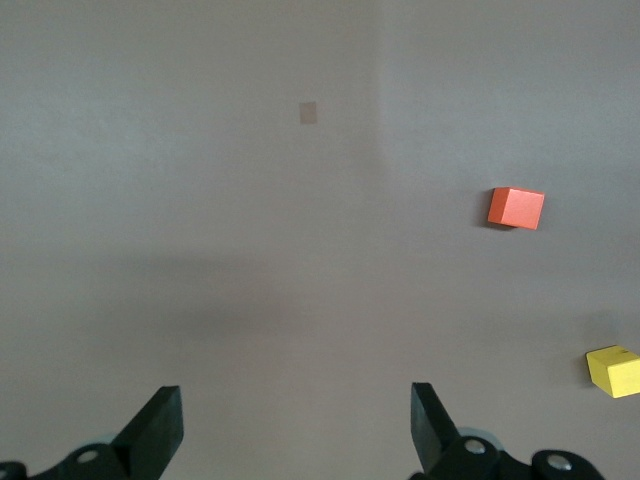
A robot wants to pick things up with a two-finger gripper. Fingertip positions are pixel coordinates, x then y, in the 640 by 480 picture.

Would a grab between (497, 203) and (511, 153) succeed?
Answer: No

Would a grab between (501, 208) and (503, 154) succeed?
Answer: No

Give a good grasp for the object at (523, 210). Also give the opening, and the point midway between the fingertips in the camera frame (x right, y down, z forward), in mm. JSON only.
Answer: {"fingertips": [[508, 235], [516, 180]], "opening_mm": 76, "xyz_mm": [262, -50, 533]}

